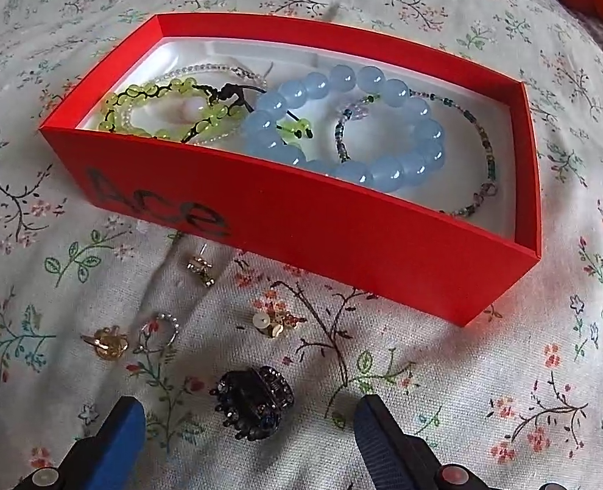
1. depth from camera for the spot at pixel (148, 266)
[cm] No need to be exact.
Depth: 15 cm.
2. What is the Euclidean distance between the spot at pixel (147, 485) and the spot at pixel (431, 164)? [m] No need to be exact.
Approximately 0.15 m.
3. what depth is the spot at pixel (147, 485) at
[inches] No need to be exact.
About 4 in from the camera.
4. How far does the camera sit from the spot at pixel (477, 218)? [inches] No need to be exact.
Approximately 5 in.
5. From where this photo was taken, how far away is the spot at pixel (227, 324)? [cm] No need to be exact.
Its depth is about 13 cm.
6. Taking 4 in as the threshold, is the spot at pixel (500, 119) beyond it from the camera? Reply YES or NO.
YES
